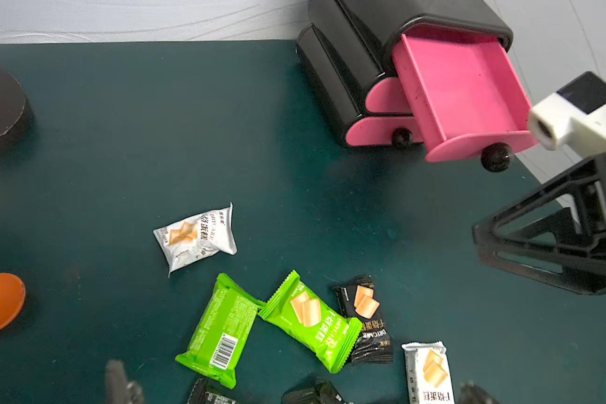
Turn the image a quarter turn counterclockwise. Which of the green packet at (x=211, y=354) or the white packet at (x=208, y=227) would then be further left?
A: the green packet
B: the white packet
B
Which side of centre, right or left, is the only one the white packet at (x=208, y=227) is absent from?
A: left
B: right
B
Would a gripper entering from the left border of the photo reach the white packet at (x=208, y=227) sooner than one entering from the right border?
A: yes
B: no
A
